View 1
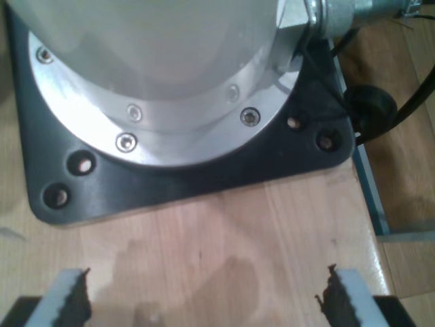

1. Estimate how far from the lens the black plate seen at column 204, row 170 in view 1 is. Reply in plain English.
I'd say 18.3 cm.
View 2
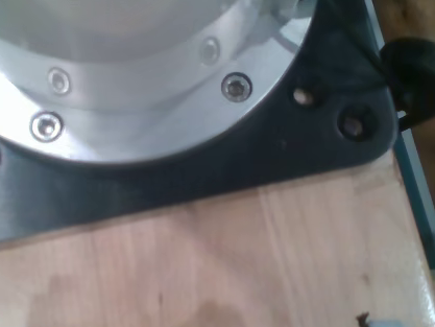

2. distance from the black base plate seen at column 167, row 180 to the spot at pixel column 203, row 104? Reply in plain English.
That's roughly 2.5 cm.
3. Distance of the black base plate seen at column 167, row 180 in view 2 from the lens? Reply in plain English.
18.2 cm, roughly.
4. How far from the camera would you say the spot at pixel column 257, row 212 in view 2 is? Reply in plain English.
I'd estimate 18.7 cm.
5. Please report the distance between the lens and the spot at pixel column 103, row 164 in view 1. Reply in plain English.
18.2 cm, roughly.
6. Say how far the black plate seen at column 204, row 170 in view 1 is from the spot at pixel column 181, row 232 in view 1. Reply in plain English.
They're about 2.9 cm apart.
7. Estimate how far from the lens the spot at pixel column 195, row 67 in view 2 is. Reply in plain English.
The depth is 17.0 cm.
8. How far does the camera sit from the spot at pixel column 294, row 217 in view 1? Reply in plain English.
Its depth is about 18.5 cm.
